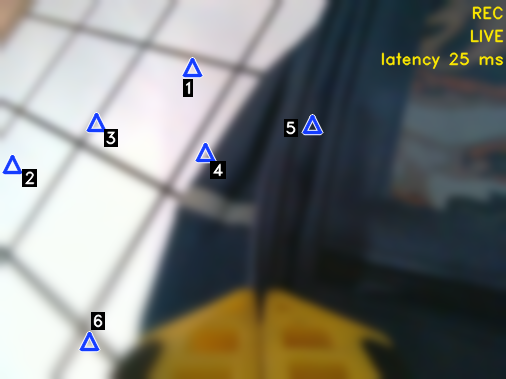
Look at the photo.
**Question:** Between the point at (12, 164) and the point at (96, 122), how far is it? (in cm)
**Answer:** 9.0 centimeters

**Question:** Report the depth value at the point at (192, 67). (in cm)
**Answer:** 23.8 centimeters

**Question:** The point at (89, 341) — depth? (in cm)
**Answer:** 18.9 centimeters

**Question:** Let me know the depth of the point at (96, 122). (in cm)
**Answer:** 25.3 centimeters

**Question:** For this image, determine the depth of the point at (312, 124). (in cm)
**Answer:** 11.3 centimeters

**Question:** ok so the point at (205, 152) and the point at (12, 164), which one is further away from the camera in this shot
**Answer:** The point at (12, 164)

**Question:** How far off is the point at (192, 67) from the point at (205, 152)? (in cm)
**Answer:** 7.7 centimeters

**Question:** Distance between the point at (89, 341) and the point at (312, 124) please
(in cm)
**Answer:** 18.4 centimeters

